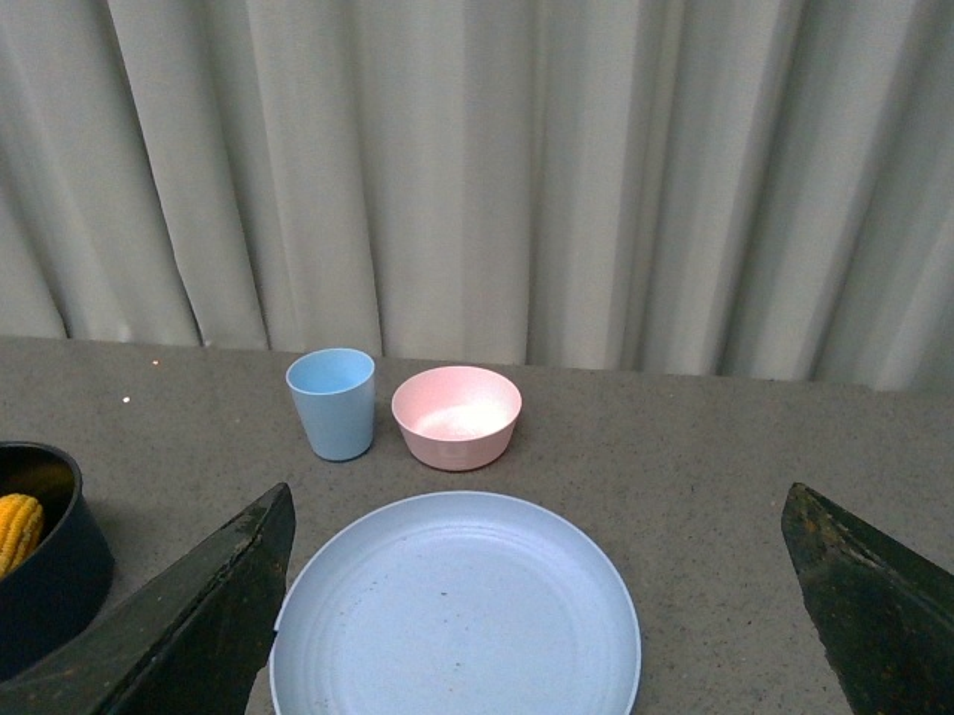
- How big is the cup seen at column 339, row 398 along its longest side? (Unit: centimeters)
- 10.6cm
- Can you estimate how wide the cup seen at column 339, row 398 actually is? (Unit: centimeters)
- 6.7cm
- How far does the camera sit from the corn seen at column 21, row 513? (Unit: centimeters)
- 40.8cm
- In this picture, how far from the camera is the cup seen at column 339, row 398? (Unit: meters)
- 0.504m
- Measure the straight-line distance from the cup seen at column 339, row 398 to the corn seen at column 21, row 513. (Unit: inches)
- 9.2in
